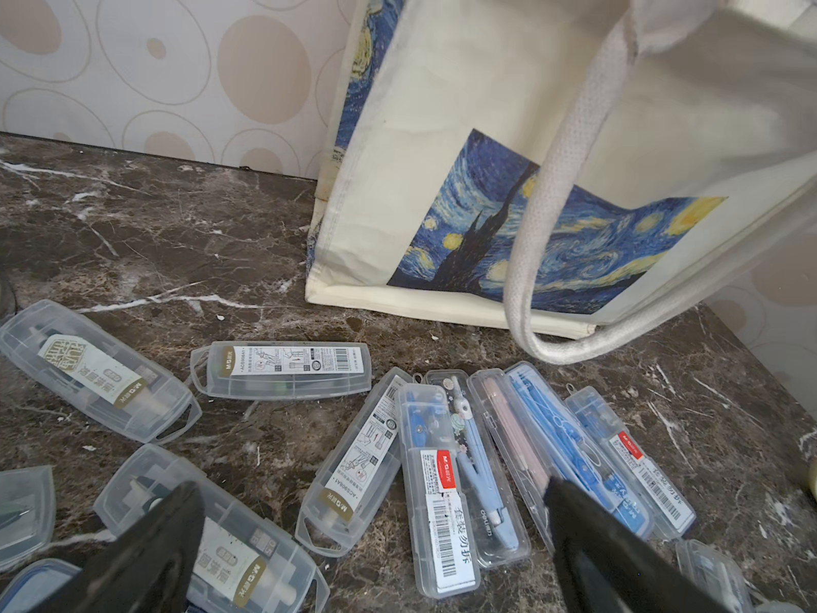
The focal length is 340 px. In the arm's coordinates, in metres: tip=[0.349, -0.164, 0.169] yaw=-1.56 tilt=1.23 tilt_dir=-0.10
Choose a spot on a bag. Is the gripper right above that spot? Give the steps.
Bag: at (699, 147)
Going straight down, the gripper lands at: (299, 574)
Gap right in the picture ≈ 0.173 m
Gap up in the picture ≈ 0.166 m
Picture right, in the arm's axes = (cos(yaw), sin(yaw)) = (cos(-1.56), sin(-1.56)) = (0.011, -1.000)
Picture up, in the arm's axes = (-sin(yaw), cos(yaw)) = (1.000, 0.011)
Move = gap right * picture right + gap up * picture up = 0.173 * (0.011, -1.000) + 0.166 * (1.000, 0.011) = (0.168, -0.171) m
Goal = tip + move = (0.349, -0.164) + (0.168, -0.171) = (0.517, -0.335) m
Distance to move = sqrt(0.168^2 + (-0.171)^2) = 0.240 m
Lined up (within 0.02 m)? 0.240 >= 0.02, so no
